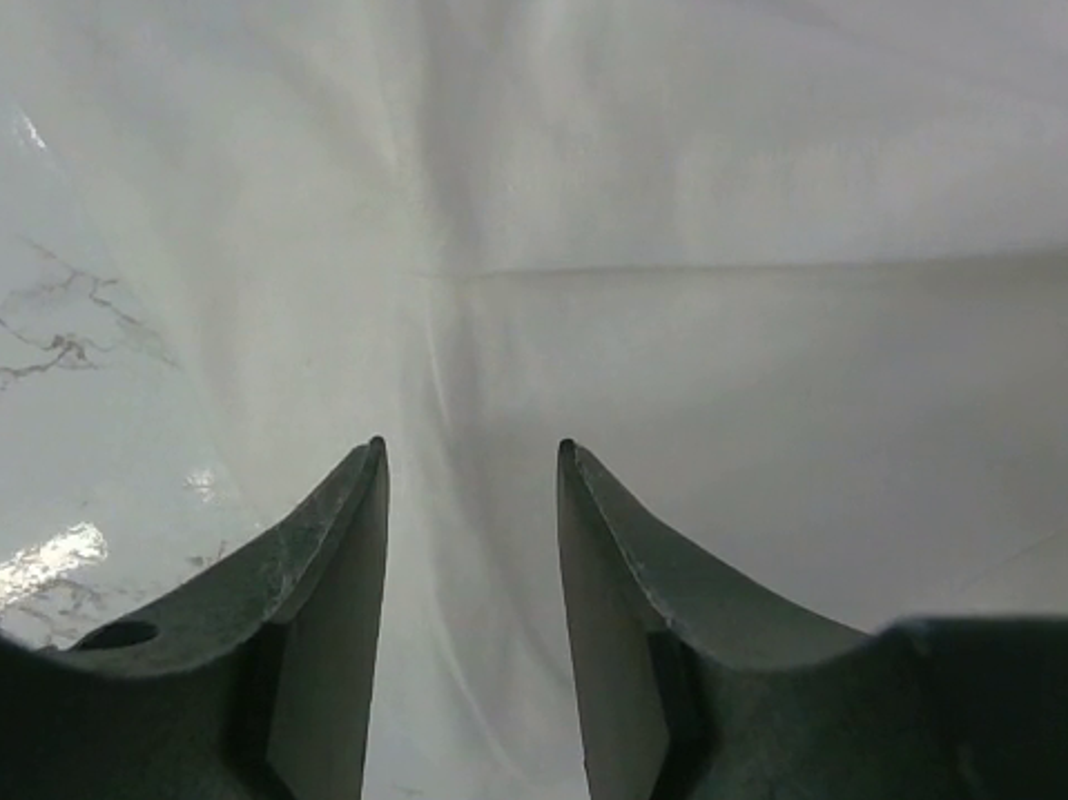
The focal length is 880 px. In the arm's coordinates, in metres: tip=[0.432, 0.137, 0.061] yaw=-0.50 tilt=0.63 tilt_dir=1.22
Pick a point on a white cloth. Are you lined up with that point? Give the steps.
White cloth: at (741, 152)
Spot straight below the gripper: (496, 396)
Error right in the image ≈ 0.050 m
Error up in the image ≈ 0.053 m
Image right, in the arm's axes = (cos(yaw), sin(yaw)) = (cos(-0.50), sin(-0.50)) = (0.878, -0.479)
Image up, in the arm's axes = (-sin(yaw), cos(yaw)) = (0.479, 0.878)
Move = error right * image right + error up * image up = 0.050 * (0.878, -0.479) + 0.053 * (0.479, 0.878) = (0.069, 0.023) m
Goal = tip + move = (0.432, 0.137) + (0.069, 0.023) = (0.501, 0.160) m
Length of the move = sqrt(0.069^2 + 0.023^2) = 0.073 m
Lined up (within 0.02 m)? 0.073 >= 0.02, so no
